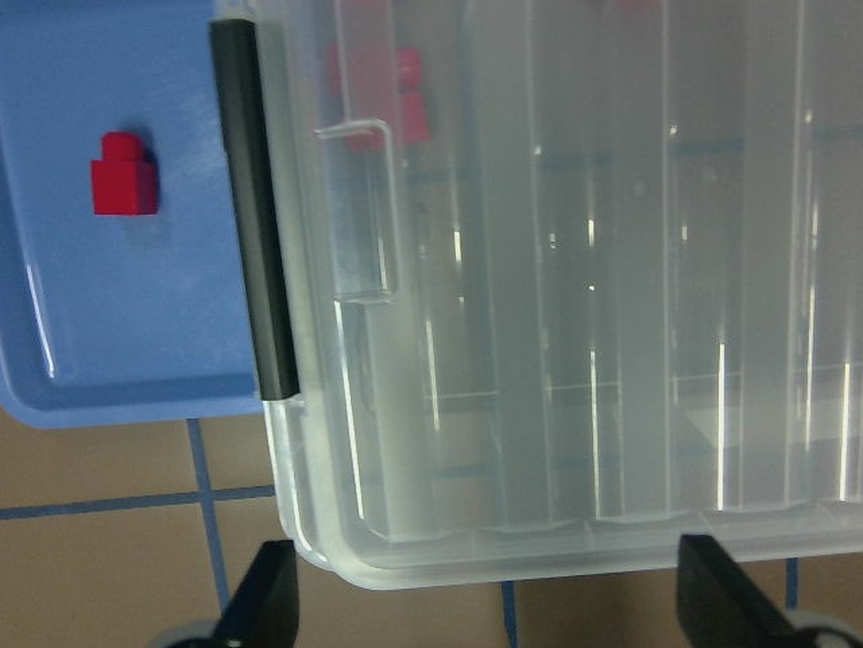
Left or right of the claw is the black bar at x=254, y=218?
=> left
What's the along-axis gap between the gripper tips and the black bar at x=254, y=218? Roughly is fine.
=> 136 millimeters
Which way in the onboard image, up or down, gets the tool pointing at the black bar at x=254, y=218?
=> up
